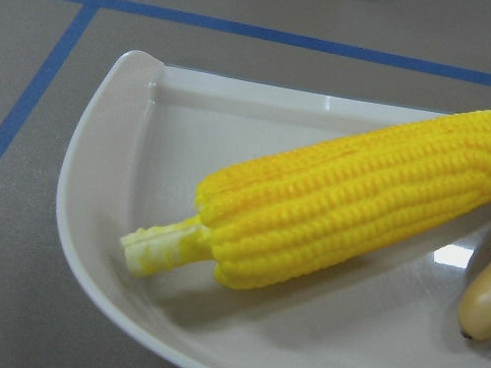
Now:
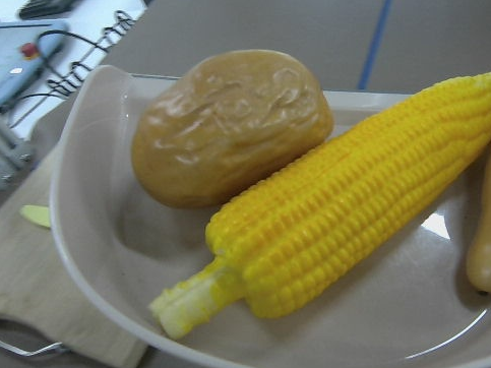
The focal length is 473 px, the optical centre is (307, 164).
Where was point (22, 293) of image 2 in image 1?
out of view
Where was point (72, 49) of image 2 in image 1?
out of view
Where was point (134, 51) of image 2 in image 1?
out of view
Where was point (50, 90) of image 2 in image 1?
out of view
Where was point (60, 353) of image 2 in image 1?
out of view
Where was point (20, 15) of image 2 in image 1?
out of view
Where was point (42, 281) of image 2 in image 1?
out of view
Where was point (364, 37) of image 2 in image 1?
out of view
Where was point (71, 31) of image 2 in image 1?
out of view
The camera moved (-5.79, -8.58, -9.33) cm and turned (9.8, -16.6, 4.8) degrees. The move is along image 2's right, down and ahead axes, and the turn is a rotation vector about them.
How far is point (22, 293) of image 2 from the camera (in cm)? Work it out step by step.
Same point in image 1: out of view, so can't triangulate
Depth by eye ≈ 41.7 cm
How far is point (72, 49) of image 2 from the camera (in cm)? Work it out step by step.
Same point in image 1: out of view, so can't triangulate
Depth by eye ≈ 91.6 cm
